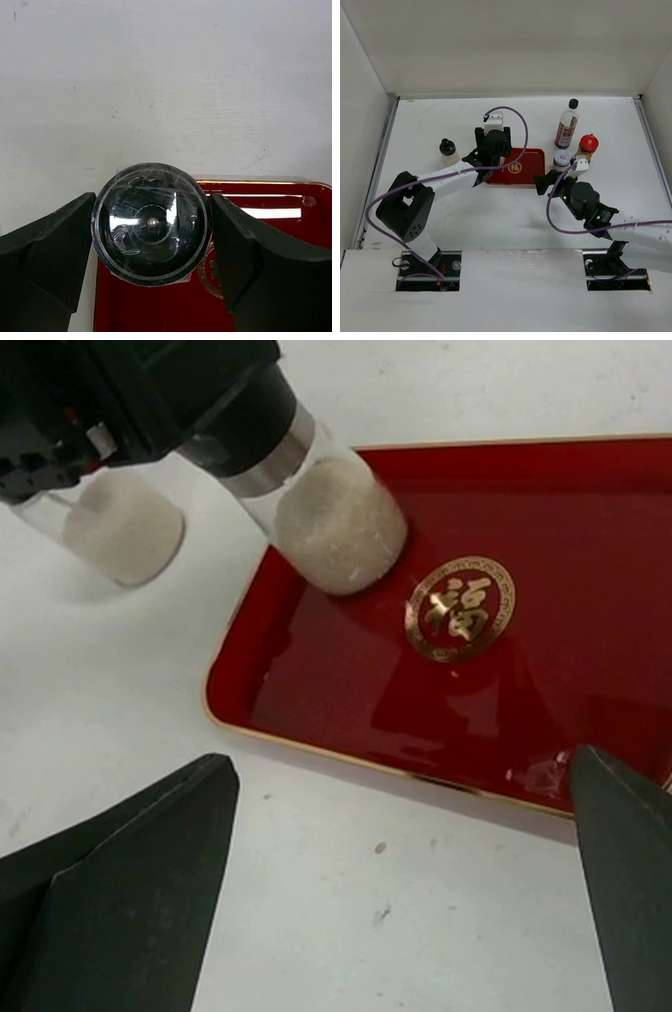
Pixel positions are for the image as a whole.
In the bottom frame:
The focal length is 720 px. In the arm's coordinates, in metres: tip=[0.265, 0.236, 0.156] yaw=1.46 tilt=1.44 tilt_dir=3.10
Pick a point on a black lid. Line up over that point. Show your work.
Black lid: at (251, 425)
Spot straight below the gripper: (592, 905)
Offset right in the image ≈ -0.077 m
Offset up in the image ≈ 0.167 m
Image right, in the arm's axes = (cos(yaw), sin(yaw)) = (cos(1.46), sin(1.46)) = (0.111, 0.994)
Image up, in the arm's axes = (-sin(yaw), cos(yaw)) = (-0.994, 0.111)
Move = offset right × image right + offset up × image up = -0.077 × (0.111, 0.994) + 0.167 × (-0.994, 0.111) = (-0.175, -0.058) m
Target = tip + move = (0.265, 0.236) + (-0.175, -0.058) = (0.090, 0.178) m
Length of the move = √((-0.175)² + (-0.058)²) = 0.184 m
Already lined up (within 0.02 m)? 0.184 ≥ 0.02, so no
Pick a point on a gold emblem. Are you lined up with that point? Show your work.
Gold emblem: at (460, 610)
Spot straight below the gripper: (592, 905)
Offset right in the image ≈ -0.041 m
Offset up in the image ≈ 0.137 m
Image right, in the arm's axes = (cos(yaw), sin(yaw)) = (cos(1.46), sin(1.46)) = (0.111, 0.994)
Image up, in the arm's axes = (-sin(yaw), cos(yaw)) = (-0.994, 0.111)
Move = offset right × image right + offset up × image up = -0.041 × (0.111, 0.994) + 0.137 × (-0.994, 0.111) = (-0.141, -0.026) m
Target = tip + move = (0.265, 0.236) + (-0.141, -0.026) = (0.124, 0.210) m
Length of the move = √((-0.141)² + (-0.026)²) = 0.143 m
Lined up (within 0.02 m)? 0.143 ≥ 0.02, so no
